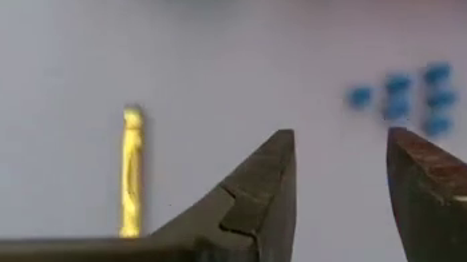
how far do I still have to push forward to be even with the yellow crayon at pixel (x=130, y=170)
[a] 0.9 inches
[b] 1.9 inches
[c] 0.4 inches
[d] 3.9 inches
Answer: d
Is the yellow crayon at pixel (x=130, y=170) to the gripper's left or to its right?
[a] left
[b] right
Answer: a
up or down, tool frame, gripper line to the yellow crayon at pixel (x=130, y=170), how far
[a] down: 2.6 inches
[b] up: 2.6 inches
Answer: a
